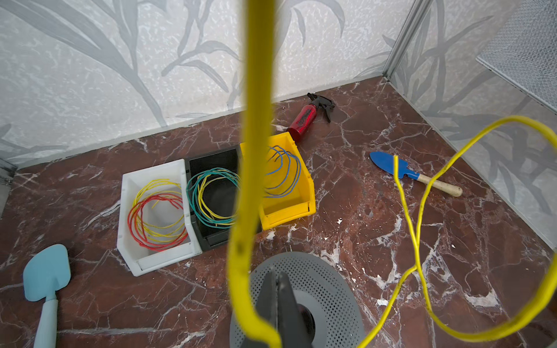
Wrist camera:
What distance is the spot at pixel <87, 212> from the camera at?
441mm
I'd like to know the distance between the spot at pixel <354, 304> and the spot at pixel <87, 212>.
577mm
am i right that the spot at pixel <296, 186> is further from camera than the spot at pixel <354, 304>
Yes
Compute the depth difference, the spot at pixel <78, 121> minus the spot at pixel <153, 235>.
112mm
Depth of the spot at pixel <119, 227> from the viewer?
347mm
